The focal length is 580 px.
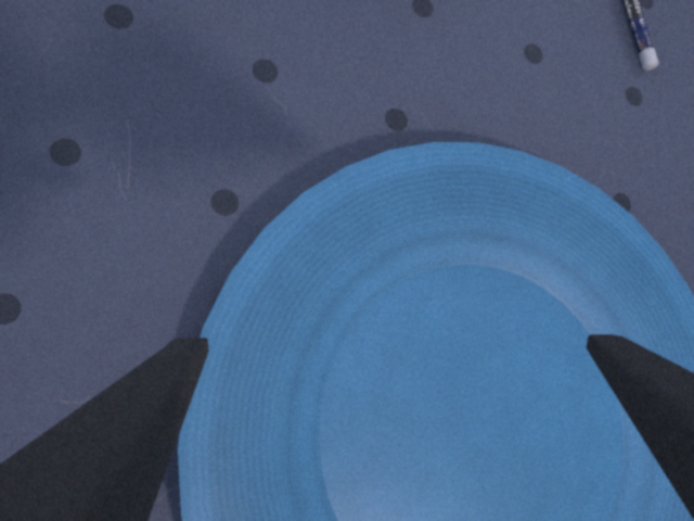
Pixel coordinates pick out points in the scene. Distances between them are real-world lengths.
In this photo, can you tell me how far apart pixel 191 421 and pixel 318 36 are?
0.163 m

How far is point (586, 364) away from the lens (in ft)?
0.818

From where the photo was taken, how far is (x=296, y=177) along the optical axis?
0.232m

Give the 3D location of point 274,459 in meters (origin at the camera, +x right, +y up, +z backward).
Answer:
(-0.025, -0.068, -0.200)

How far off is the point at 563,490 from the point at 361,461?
87 millimetres

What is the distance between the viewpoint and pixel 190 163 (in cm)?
22.1

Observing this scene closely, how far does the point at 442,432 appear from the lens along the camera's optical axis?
22.5 cm

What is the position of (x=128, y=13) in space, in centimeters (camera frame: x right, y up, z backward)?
(-8.5, 9.6, -22.6)

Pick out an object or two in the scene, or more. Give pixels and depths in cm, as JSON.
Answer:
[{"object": "plate", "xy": [434, 351], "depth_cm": 23.1}]

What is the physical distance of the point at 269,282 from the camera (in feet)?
0.681

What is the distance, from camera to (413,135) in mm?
251

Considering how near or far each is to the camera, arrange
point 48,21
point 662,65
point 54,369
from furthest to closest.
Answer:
1. point 662,65
2. point 48,21
3. point 54,369

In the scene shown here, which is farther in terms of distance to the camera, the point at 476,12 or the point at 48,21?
the point at 476,12

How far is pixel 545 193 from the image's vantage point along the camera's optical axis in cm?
24.9

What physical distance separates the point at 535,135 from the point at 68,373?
0.218m

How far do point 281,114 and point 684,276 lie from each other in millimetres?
205

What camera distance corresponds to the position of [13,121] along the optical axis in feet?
0.677

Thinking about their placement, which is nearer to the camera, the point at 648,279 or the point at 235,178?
the point at 235,178
